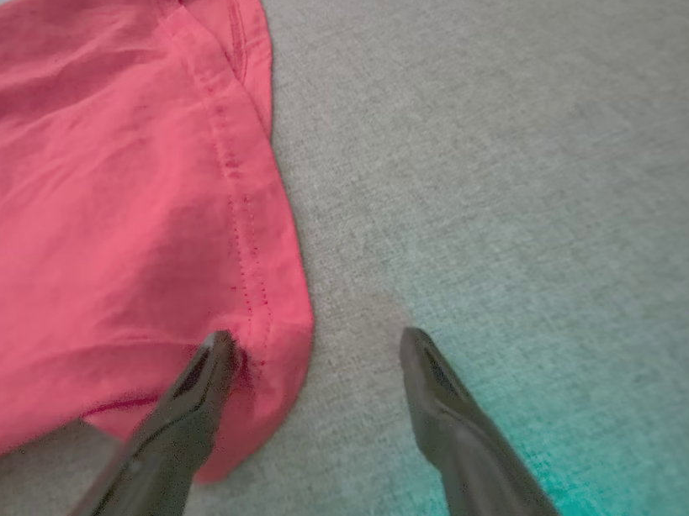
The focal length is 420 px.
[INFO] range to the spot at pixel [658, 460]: 8 centimetres
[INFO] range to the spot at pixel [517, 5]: 17 centimetres
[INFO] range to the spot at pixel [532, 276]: 11 centimetres
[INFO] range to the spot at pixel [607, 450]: 8 centimetres
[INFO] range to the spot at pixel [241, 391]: 10 centimetres
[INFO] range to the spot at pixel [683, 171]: 12 centimetres
